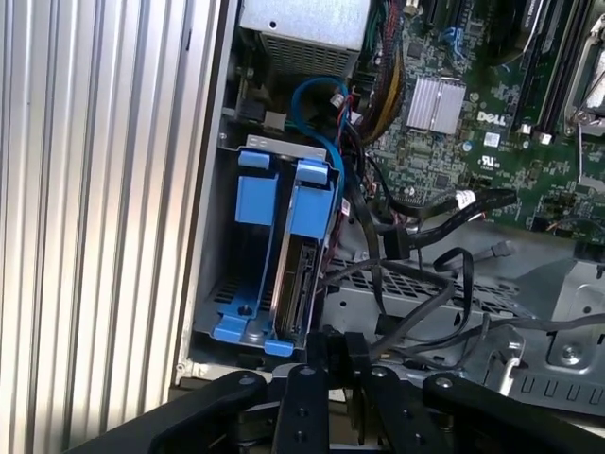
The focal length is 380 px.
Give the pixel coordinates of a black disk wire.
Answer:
(418, 310)

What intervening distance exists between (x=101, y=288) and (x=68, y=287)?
3.5 centimetres

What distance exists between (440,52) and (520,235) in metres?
0.19

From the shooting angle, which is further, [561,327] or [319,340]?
[561,327]

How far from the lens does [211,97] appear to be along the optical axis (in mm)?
187

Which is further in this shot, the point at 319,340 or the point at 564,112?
the point at 564,112

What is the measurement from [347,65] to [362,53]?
0.11 m

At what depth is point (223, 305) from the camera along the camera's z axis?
0.26m

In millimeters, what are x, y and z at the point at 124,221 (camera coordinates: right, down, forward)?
(-180, -10, 373)

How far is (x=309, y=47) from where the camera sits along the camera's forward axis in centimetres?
19.3

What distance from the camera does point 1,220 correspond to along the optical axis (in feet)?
1.23

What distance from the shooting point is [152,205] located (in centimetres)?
36.9

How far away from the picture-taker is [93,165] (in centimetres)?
36.2

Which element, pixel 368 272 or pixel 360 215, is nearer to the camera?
pixel 360 215

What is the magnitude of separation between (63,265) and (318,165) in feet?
1.05

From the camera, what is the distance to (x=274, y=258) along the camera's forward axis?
0.24 metres

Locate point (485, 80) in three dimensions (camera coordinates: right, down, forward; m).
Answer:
(0.159, -0.132, 0.324)

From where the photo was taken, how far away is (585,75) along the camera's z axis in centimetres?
32.2
